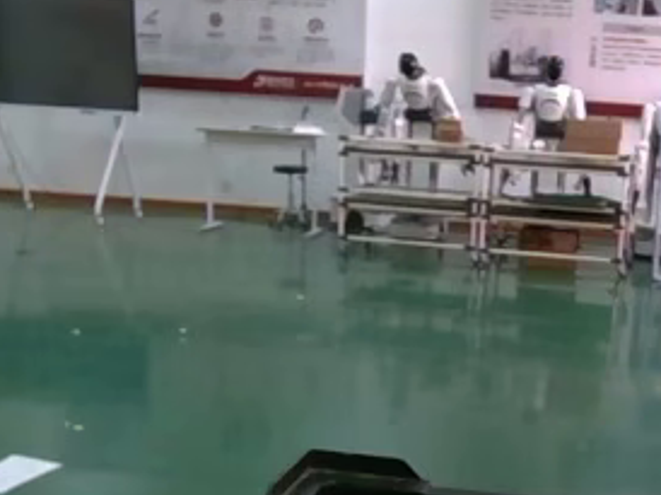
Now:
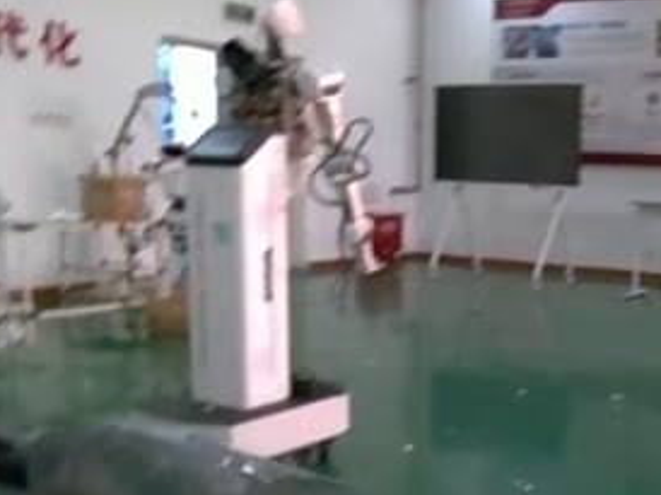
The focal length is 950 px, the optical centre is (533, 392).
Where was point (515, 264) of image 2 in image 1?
[72, 197]
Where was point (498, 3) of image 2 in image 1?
out of view
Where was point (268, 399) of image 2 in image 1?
out of view
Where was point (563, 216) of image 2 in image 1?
[123, 143]
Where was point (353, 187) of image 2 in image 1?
out of view
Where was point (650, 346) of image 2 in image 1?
[226, 278]
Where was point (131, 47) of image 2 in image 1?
out of view
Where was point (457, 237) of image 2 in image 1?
out of view
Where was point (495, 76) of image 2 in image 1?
out of view
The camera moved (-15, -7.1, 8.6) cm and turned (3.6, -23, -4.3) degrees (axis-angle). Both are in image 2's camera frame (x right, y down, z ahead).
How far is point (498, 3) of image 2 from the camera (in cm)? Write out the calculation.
Match in image 1: out of view, so can't triangulate
Estimated depth ≈ 732.8 cm
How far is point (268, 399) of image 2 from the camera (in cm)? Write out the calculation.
Match in image 1: out of view, so can't triangulate
Estimated depth ≈ 328.3 cm
